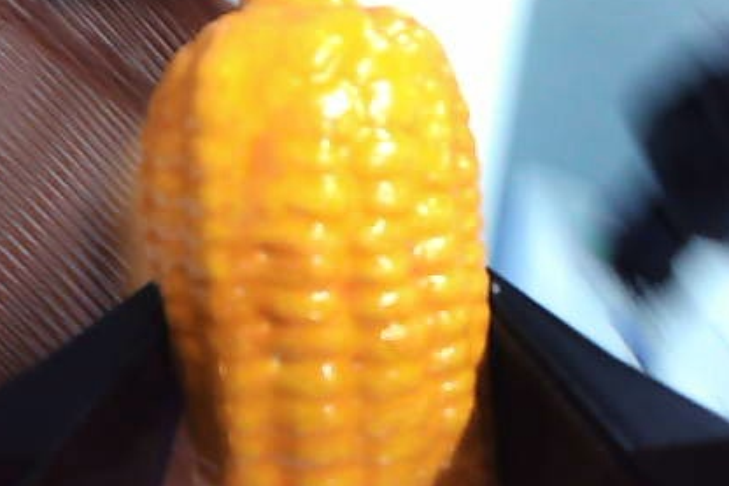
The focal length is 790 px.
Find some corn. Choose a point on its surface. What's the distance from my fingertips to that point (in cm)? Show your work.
Where the fingertips would meet: at (328, 290), depth ~ 13.3 cm
Corn: at (309, 223), depth ~ 9.2 cm
Ahead = object depth - fingertip depth = 9.2 - 13.3 = -4.1 cm
Right of the fingertips ~ -0.2 cm
Down from the fingertips ~ -1.6 cm
Straight-line distance = sqrt(ahead**2 + right**2 + down**2) = sqrt((-4.1)**2 + (-0.2)**2 + (-1.6)**2) = 4.4 cm
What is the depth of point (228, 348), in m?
0.096
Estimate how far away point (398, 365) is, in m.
0.095
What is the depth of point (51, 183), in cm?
35.3
